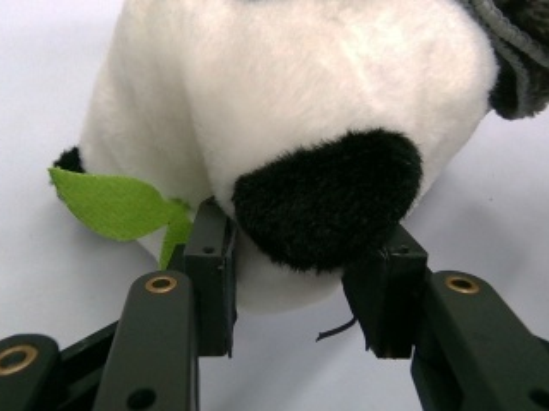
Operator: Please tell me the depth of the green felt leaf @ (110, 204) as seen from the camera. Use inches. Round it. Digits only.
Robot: 4
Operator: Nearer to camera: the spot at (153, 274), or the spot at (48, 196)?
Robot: spot at (153, 274)
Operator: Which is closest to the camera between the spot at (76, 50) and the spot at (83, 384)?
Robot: spot at (83, 384)
